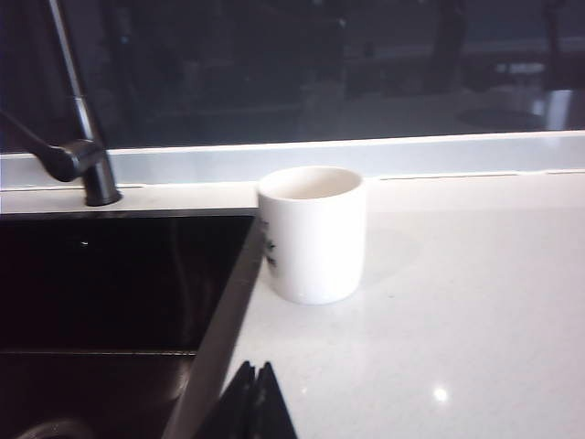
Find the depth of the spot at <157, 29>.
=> Approximately 0.554 meters.
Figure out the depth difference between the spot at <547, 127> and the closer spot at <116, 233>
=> by 0.085 meters
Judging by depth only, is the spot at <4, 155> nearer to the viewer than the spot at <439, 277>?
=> no
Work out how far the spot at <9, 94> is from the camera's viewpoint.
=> It's roughly 0.593 meters from the lens.
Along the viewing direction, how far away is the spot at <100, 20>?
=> I'd estimate 0.551 meters.
